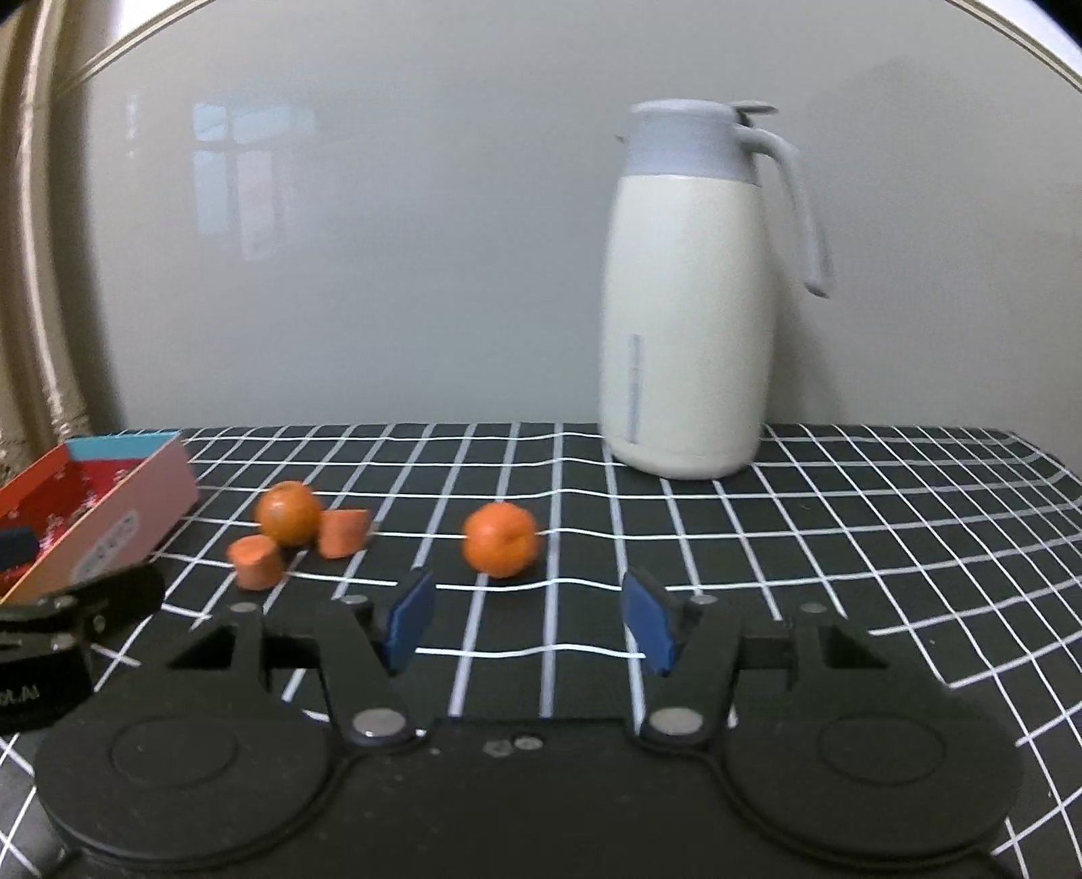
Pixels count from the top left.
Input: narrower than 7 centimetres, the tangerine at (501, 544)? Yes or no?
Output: Yes
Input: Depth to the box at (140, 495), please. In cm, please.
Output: About 26.4 centimetres.
